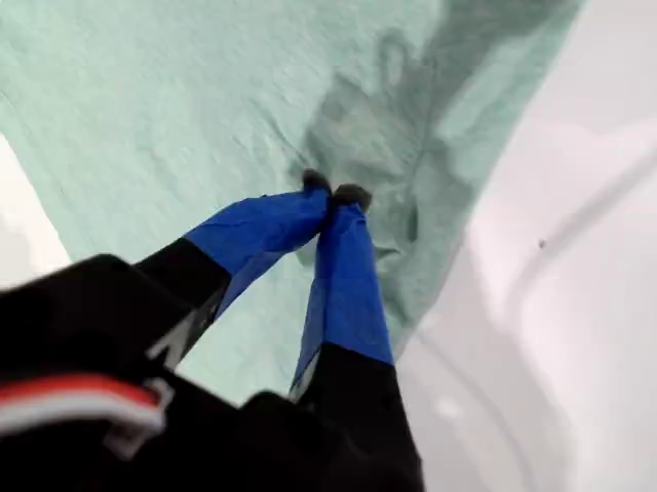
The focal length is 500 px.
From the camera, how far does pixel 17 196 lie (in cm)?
41.1

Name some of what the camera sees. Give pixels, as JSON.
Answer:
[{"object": "cloth", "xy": [155, 103]}]

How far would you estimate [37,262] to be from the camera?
0.423 meters

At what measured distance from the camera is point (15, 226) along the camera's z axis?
0.422 metres

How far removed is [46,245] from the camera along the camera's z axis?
41.1 centimetres

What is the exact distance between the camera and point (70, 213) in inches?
15.13
